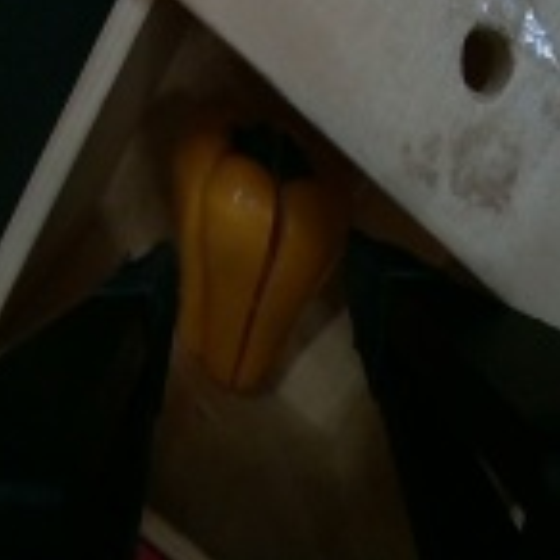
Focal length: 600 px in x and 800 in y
### How far off is the spot at (496, 358) from the spot at (86, 32) (centimetres)?
14 centimeters.

### Give the 3D distance separating the spot at (1, 439) and the spot at (44, 1). Report lengths in centimetres.
13 centimeters.

### I'd like the distance from the camera to the spot at (86, 32). Report lengths in centimetres.
18 centimeters.

### From the camera's point of view, which is nearer: the spot at (393, 320) or the spot at (67, 44)?
The spot at (393, 320).

